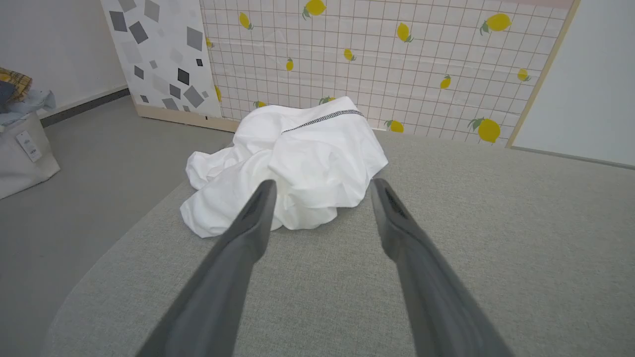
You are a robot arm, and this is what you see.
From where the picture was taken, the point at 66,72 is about 124.9 cm away.
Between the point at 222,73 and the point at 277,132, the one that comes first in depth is the point at 277,132.
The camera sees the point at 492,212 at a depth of 28.8 cm.
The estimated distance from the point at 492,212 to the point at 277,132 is 28.5 cm.
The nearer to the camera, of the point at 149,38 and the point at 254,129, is the point at 254,129.
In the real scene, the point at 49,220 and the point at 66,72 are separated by 99.5 cm, point to point.
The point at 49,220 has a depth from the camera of 74.6 cm.
